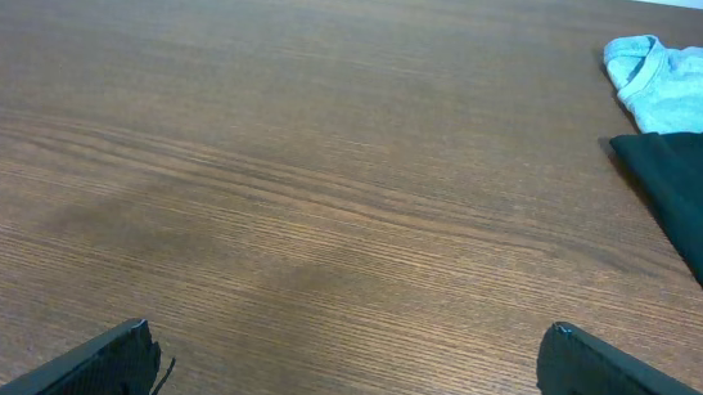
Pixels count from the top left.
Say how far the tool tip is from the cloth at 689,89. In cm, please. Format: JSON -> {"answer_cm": 44.4}
